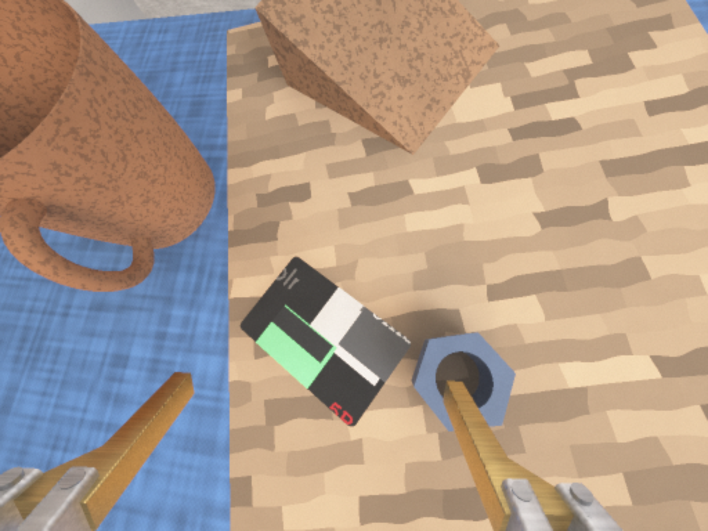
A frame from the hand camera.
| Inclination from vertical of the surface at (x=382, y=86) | 66 degrees |
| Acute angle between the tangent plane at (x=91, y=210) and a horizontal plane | 87 degrees |
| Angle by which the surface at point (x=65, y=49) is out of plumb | 2 degrees |
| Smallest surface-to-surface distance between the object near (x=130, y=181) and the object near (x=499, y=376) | 14.9 centimeters |
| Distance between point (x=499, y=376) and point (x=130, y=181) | 19.0 centimeters |
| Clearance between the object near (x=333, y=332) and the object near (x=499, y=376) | 0.6 centimeters |
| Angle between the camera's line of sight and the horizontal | 73 degrees |
